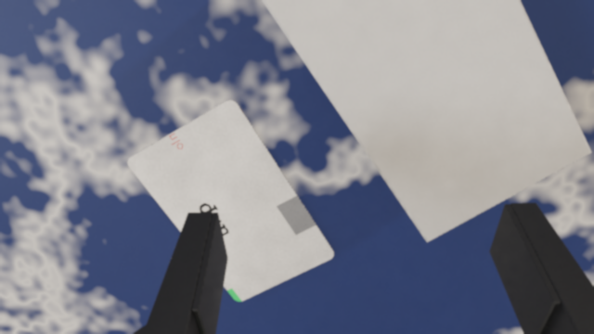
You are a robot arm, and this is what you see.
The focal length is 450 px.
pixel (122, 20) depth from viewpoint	6.6 inches
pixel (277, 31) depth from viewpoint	6.7 inches
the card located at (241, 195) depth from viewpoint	7.7 inches
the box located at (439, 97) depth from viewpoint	5.5 inches
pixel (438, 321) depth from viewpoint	8.8 inches
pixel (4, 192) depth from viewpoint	7.7 inches
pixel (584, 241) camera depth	8.1 inches
